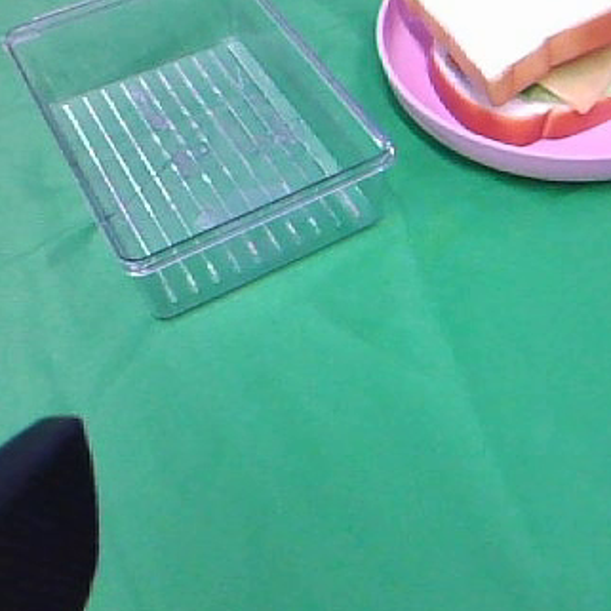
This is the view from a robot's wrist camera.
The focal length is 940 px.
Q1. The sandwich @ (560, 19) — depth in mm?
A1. 477

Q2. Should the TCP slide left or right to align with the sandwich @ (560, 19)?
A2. right

